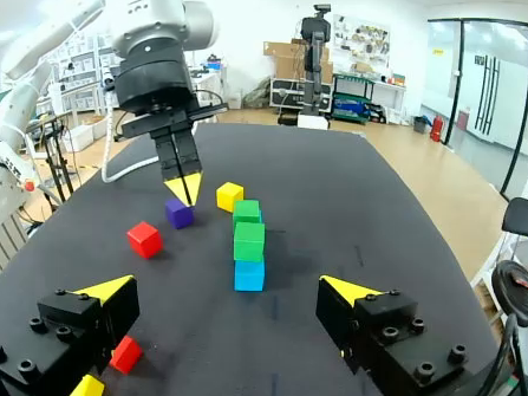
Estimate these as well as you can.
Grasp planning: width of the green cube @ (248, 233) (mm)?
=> 29 millimetres.
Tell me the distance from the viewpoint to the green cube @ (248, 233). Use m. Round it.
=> 0.25 metres.
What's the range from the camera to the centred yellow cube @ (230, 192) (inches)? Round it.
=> 15 inches.
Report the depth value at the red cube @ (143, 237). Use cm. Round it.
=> 28 centimetres.
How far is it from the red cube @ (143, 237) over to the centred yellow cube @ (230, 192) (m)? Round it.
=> 0.15 metres.
